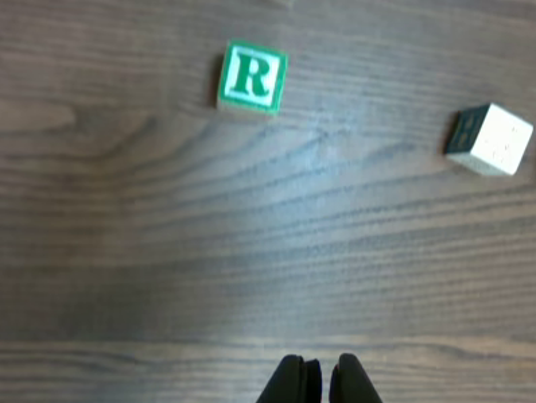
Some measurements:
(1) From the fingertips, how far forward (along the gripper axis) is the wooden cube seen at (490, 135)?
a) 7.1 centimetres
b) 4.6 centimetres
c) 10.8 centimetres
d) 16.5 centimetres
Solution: d
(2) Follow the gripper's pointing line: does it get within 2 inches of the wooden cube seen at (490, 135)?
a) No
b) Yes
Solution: a
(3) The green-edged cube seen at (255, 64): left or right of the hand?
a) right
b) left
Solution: b
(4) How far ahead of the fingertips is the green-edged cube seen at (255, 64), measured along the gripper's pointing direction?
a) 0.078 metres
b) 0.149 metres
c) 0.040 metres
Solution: b
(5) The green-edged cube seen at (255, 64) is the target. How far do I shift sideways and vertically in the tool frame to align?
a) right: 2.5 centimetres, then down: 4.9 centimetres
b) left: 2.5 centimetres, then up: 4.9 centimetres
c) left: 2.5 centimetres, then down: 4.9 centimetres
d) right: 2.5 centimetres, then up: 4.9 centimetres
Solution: b
